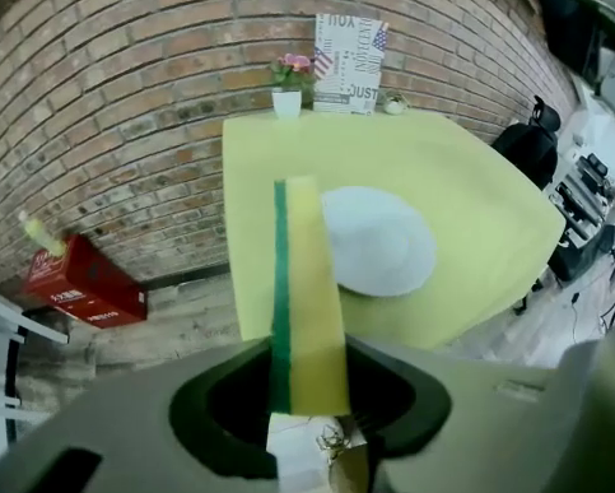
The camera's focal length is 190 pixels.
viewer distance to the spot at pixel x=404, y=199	0.253 m.
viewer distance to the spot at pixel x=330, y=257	0.113 m.
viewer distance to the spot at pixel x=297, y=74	0.332 m.
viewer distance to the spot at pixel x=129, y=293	0.743 m.
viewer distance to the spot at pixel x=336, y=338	0.093 m.
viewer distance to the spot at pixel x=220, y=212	0.676 m.
